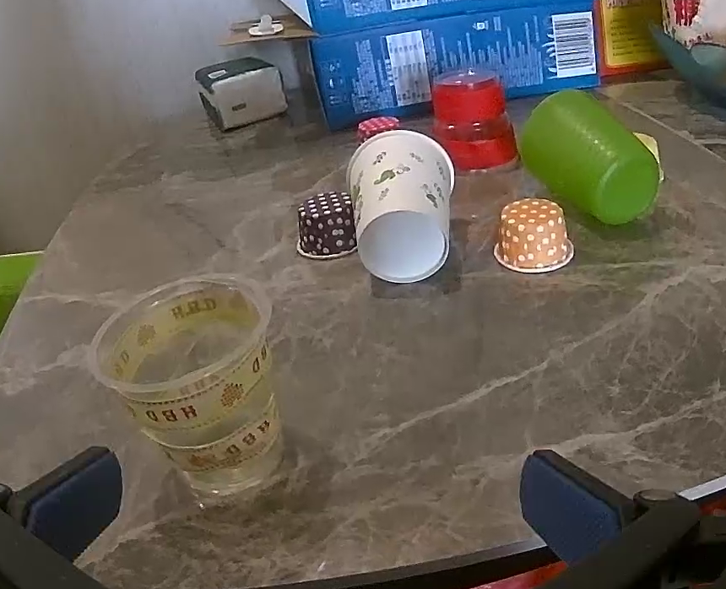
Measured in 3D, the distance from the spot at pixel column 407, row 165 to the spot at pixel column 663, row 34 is 361 mm.
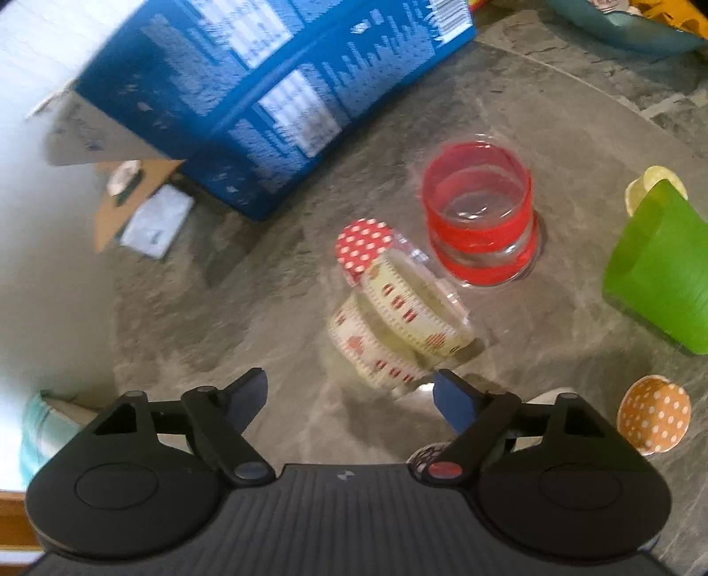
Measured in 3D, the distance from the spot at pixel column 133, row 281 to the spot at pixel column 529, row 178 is 449 mm.
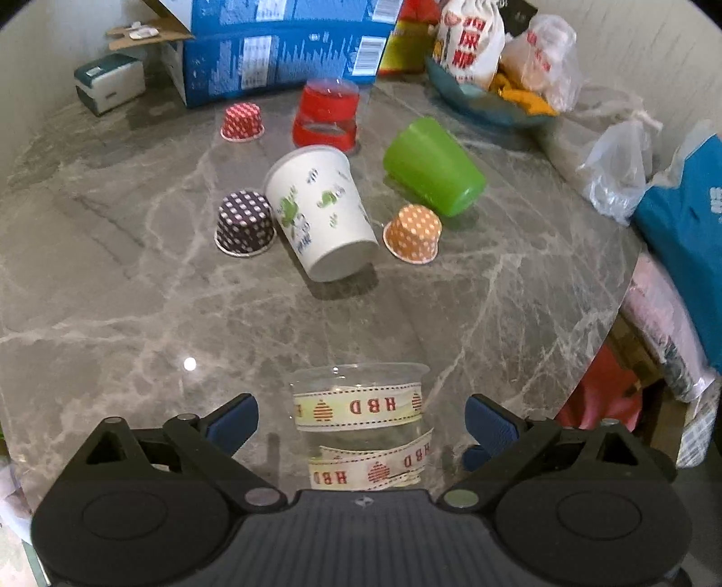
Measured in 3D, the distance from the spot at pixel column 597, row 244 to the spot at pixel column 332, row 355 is 407 mm.
